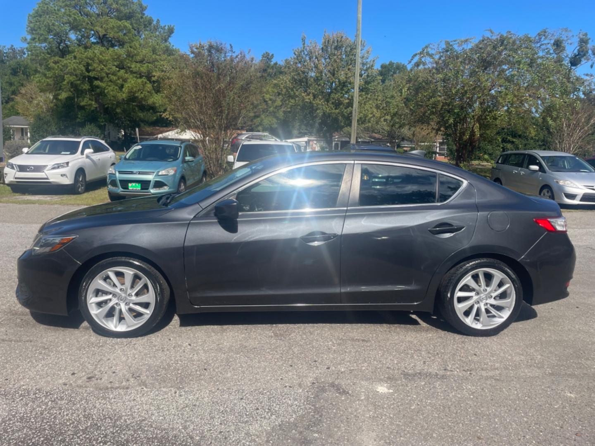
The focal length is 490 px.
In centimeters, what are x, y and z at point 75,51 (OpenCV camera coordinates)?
(-1837, -1416, 4062)

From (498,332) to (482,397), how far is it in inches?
47.3

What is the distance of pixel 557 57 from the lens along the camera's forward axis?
815 inches

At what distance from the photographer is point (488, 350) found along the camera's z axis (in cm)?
420

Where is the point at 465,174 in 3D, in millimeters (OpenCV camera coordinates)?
(1579, -451, 4605)

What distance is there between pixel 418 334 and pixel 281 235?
1587 millimetres

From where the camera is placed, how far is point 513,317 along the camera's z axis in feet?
14.6

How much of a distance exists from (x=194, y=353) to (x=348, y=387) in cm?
132

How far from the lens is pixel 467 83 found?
17.2 m

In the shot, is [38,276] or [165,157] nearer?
[38,276]

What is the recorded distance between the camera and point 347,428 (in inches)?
120

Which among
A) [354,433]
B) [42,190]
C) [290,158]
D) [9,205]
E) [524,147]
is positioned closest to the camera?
[354,433]

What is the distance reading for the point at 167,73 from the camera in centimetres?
2234

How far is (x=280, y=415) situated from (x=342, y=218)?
1.76 meters

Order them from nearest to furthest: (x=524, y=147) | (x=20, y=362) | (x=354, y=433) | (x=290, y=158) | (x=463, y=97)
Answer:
1. (x=354, y=433)
2. (x=20, y=362)
3. (x=290, y=158)
4. (x=463, y=97)
5. (x=524, y=147)

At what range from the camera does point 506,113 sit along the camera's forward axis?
1741 cm

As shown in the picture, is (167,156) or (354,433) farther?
(167,156)

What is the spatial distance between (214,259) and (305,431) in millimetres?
1674

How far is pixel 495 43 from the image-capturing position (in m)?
17.5

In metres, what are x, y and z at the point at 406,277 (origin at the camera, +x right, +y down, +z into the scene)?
(0.96, 0.48, 4.32)

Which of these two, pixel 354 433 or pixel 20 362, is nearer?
pixel 354 433

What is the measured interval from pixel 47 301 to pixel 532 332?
440cm

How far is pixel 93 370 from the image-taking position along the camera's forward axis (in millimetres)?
3732
